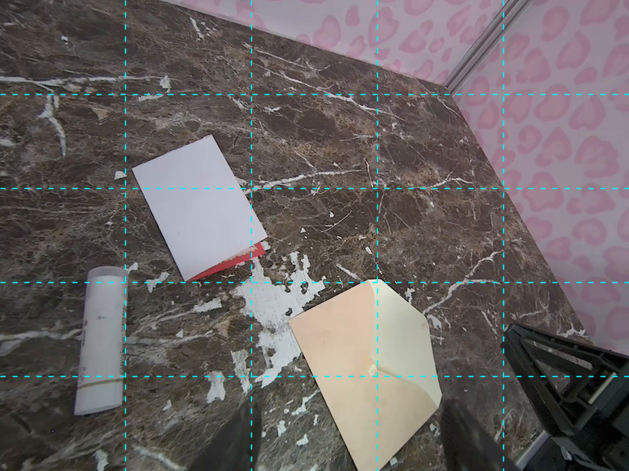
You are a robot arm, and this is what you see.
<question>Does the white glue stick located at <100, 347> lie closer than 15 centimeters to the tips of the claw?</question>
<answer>no</answer>
